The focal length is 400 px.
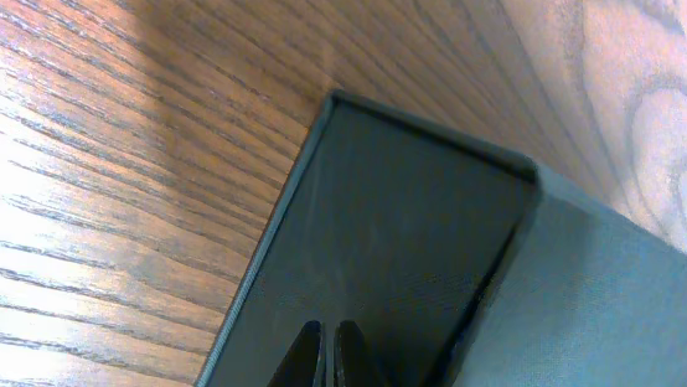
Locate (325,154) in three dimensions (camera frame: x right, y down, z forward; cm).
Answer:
(-0.6, -1.3, 13.7)

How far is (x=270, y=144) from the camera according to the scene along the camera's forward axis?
0.133m

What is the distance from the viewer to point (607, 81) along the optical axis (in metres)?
0.214

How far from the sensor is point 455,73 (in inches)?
6.35

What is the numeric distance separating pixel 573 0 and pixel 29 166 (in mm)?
211

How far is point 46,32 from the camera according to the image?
0.093 meters

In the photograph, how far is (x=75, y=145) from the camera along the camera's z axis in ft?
0.344

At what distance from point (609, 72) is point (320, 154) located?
16.9cm

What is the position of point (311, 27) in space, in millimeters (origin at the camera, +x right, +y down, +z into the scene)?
(-10, -51, 125)

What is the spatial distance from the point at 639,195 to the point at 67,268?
0.334 m

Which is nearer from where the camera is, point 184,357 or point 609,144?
point 184,357

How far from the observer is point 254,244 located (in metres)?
0.145

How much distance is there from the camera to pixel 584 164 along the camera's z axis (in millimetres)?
234

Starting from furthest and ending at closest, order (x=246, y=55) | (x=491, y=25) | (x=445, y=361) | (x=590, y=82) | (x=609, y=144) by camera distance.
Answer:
(x=609, y=144) → (x=590, y=82) → (x=491, y=25) → (x=246, y=55) → (x=445, y=361)

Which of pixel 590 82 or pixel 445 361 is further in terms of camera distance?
pixel 590 82

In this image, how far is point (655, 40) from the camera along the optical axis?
0.221 m

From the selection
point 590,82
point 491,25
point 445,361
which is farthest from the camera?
point 590,82

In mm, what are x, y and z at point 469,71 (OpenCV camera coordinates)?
(50, -49, 164)

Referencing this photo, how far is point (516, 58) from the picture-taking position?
17.5 centimetres

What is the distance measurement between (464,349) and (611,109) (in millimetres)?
194

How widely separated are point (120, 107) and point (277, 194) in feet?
0.184

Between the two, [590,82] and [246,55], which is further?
[590,82]

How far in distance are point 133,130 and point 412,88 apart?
0.097 metres
